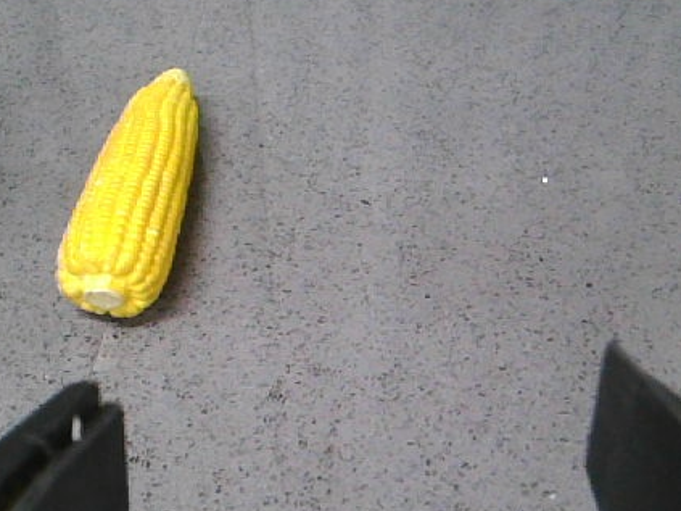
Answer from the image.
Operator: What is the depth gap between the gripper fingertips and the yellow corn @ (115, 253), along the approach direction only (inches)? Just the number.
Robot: 9.0
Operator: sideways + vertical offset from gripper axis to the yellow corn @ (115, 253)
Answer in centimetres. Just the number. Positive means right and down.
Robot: (-10.4, 7.0)
